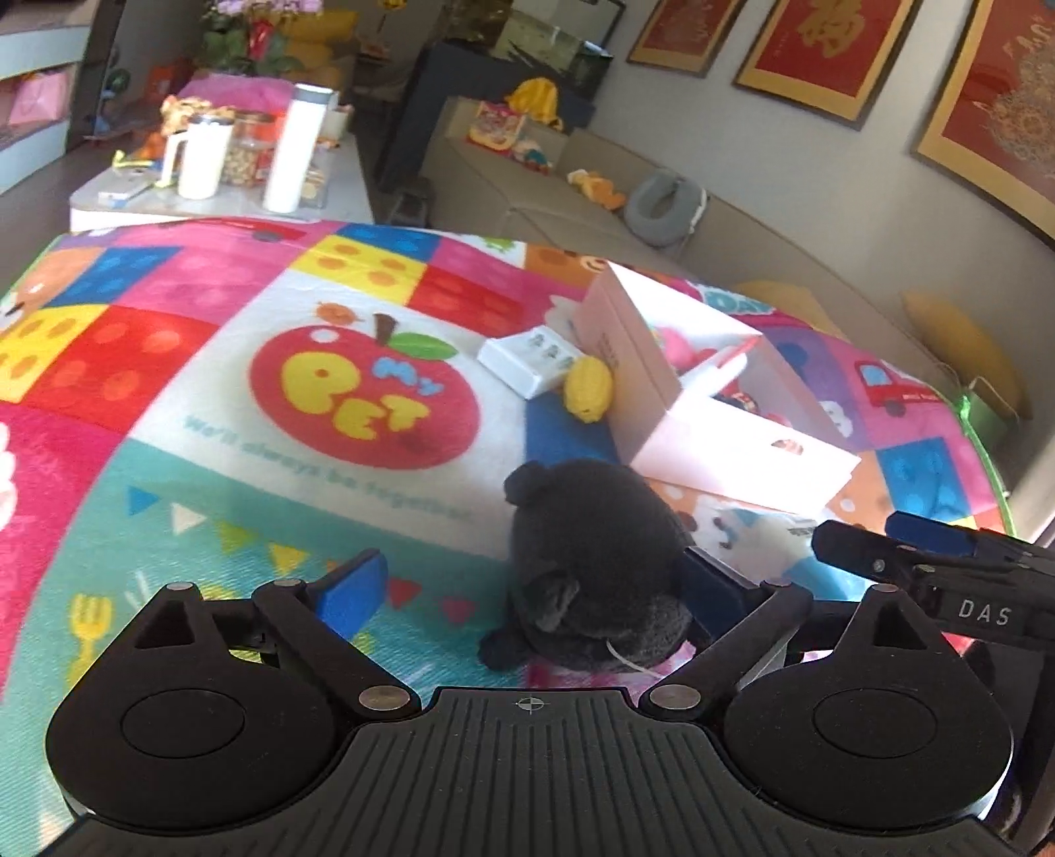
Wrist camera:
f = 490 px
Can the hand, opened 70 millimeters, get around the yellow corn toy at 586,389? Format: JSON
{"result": true}

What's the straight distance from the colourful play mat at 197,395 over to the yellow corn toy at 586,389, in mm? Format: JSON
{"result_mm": 231}

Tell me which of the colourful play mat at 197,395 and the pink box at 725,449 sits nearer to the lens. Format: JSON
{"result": "colourful play mat"}

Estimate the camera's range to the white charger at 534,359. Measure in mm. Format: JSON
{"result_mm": 335}

